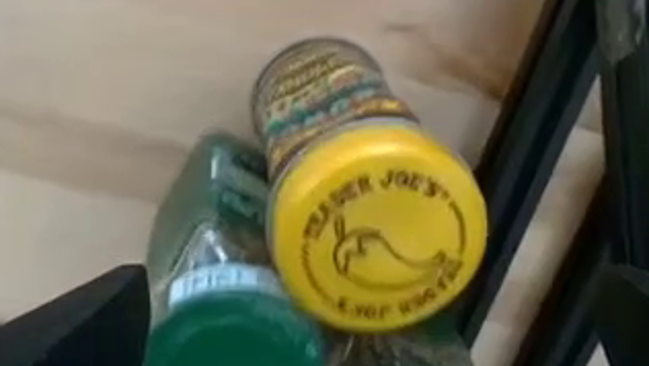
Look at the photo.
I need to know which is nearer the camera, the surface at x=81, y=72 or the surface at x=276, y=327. the surface at x=276, y=327
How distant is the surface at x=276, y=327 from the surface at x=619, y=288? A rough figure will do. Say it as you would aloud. eight centimetres
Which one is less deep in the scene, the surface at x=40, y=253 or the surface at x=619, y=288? the surface at x=619, y=288
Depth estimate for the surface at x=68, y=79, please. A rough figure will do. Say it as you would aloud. twenty-three centimetres
